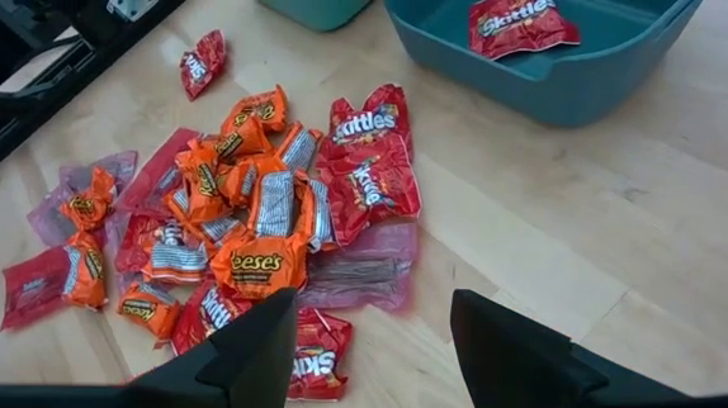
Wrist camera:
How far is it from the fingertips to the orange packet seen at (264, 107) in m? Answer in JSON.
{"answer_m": 0.315}
